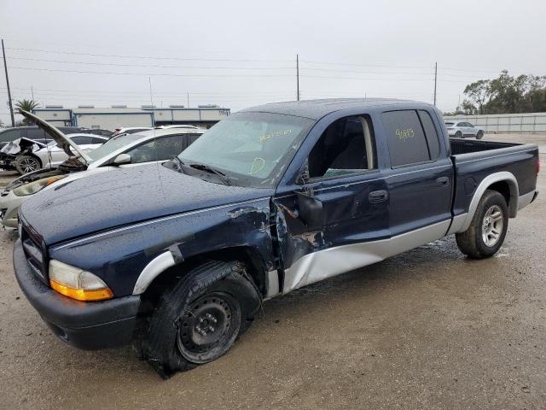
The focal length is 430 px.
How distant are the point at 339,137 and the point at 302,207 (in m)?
1.06

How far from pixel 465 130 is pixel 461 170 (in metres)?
32.8

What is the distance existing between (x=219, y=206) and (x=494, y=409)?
2087 mm

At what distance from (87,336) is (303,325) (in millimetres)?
1750

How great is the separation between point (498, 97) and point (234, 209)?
7784cm

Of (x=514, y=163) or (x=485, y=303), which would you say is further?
(x=514, y=163)

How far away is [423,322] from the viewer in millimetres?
3627

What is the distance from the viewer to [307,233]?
3262 millimetres

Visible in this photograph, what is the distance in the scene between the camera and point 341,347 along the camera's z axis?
3.26 meters

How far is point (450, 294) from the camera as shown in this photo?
13.8 ft

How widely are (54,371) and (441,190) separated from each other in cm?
368

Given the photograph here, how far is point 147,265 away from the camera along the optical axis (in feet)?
8.34

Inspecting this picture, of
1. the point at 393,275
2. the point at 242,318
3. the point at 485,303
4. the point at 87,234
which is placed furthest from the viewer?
the point at 393,275

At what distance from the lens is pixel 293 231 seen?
125 inches

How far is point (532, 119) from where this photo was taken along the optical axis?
46.6 meters

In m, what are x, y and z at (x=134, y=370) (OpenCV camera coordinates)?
(-0.98, 1.16, 3.01)

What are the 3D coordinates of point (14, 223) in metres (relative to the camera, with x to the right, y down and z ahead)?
(-3.45, 0.24, 5.71)

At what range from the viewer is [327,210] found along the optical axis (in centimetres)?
335

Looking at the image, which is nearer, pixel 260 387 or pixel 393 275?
pixel 260 387

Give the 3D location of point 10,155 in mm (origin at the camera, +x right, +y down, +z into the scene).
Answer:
(-7582, -1442, 12359)

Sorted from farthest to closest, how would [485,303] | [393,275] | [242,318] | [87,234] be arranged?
[393,275], [485,303], [242,318], [87,234]

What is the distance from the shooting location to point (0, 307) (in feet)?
13.0

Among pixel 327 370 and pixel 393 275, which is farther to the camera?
pixel 393 275
